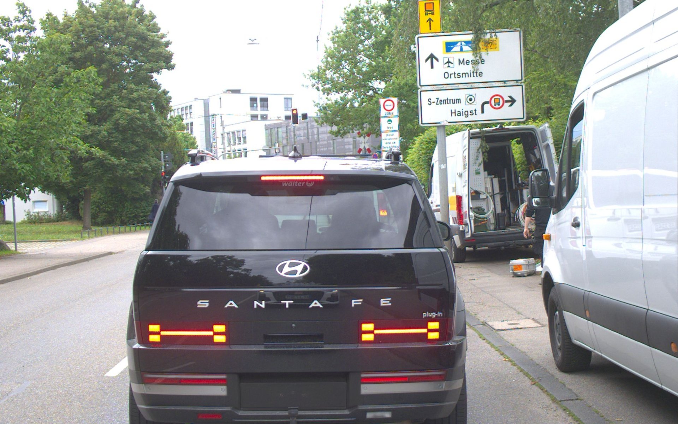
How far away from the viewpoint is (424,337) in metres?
6.01

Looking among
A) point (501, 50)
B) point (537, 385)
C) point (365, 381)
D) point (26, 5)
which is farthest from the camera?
point (26, 5)

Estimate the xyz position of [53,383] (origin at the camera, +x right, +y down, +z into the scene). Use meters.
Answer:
(-2.29, 1.41, 9.78)

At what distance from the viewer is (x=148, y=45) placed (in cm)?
5993

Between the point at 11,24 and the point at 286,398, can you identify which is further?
the point at 11,24

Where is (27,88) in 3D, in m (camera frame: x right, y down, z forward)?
(-9.07, -3.48, 35.50)

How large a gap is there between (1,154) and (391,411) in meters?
29.1

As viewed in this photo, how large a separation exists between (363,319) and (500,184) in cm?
1774

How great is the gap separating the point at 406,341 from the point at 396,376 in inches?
7.4

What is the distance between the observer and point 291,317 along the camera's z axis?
594 cm

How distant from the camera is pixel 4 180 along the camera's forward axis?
116ft

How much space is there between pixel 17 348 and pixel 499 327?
5.19 m

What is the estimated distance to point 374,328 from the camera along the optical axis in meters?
5.97

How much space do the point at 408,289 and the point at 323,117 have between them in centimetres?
5749

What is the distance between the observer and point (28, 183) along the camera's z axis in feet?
116

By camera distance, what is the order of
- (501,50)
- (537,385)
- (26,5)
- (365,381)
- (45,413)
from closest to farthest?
(365,381), (45,413), (537,385), (501,50), (26,5)

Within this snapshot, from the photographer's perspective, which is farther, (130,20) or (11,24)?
(130,20)

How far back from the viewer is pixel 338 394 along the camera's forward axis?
600 centimetres

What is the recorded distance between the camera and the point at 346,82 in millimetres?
62668

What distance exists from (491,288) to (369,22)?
45.7 meters

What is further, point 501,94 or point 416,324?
point 501,94

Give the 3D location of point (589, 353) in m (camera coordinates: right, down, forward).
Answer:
(1.95, 1.12, 9.36)

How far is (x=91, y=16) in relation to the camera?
59859 mm
